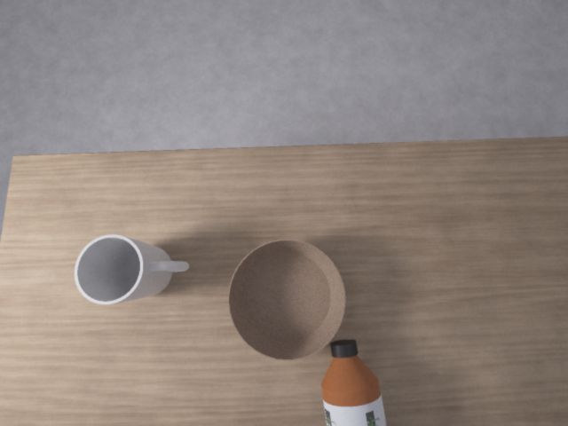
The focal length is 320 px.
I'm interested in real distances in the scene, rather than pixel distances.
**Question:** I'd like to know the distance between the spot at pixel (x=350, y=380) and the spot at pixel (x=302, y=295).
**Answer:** Roughly 11 cm.

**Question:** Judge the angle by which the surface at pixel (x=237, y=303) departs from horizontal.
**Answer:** Roughly 76 deg.

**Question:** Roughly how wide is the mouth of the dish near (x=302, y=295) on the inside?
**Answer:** Roughly 13 cm.

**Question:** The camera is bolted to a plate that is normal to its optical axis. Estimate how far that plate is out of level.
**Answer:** Roughly 11 deg.

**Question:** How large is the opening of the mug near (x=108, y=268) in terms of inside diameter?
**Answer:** Roughly 6 cm.

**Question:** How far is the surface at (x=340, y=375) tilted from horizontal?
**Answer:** Roughly 45 deg.

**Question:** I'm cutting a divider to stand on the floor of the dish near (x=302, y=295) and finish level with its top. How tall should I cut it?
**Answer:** Roughly 5 cm.

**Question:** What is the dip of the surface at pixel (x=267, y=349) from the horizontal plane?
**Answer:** Roughly 81 deg.

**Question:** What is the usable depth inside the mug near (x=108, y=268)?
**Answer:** Roughly 9 cm.

